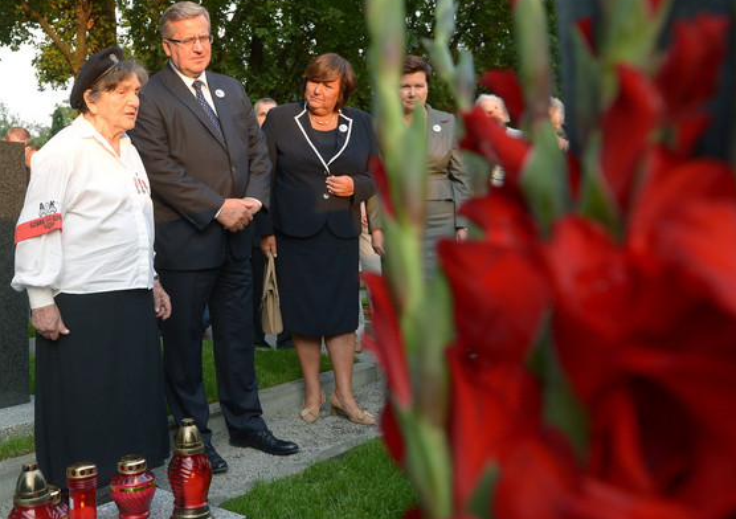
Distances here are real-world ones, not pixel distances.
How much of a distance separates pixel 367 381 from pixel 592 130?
7379 mm

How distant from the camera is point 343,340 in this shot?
6232 millimetres

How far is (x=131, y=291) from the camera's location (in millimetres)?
4178

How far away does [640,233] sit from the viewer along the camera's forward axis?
1.26ft

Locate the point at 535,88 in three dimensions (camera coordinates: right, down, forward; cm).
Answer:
(9, -9, 43)

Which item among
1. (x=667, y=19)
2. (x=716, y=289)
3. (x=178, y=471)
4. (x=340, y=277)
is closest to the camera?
(x=716, y=289)

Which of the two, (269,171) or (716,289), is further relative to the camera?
(269,171)

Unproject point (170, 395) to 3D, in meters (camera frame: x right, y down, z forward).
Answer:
(-1.22, 0.84, 5.09)

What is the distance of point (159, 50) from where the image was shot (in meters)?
17.8

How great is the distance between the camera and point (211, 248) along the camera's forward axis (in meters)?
4.96

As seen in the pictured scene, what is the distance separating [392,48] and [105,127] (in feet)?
12.9

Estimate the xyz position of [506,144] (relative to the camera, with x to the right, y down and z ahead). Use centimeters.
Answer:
(8, -6, 46)

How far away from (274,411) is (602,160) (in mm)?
6400

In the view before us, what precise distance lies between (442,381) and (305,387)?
650 centimetres

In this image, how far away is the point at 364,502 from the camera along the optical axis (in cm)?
452

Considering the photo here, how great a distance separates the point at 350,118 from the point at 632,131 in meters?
5.66

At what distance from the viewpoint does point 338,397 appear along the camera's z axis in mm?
6423

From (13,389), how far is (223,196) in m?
2.54

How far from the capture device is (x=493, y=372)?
1.37 ft

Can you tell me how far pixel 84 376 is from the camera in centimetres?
407

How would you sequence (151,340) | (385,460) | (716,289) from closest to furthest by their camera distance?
(716,289), (151,340), (385,460)

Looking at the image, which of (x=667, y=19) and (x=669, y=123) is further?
(x=667, y=19)

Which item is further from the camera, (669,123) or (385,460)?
(385,460)
